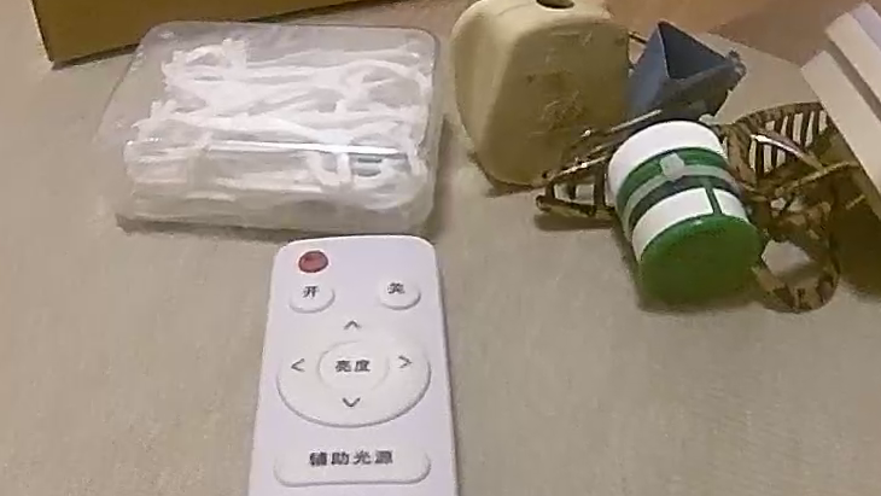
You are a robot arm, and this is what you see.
If the arm swaps the places of the cream plug adapter and the green-and-white bottle @ 687,214, which way does the cream plug adapter travel in the image, left or right? Answer: Right.
Looking from the camera, where would a wedge on the cream plug adapter stop it from drifting sideways into the white remote control, left or right? Answer: Left.
Once the image is turned upside down by a half-turn rotation, is the patterned hair clip @ 789,238 on the left or right of the white remote control? Answer: Left.
On a centred gripper, which side is a bumper pad against the blue clip @ 675,63 least needed, left or right? Answer: Left.
Should a planner that only sees the right half of the picture be able to grasp the blue clip @ 675,63? Answer: Yes.
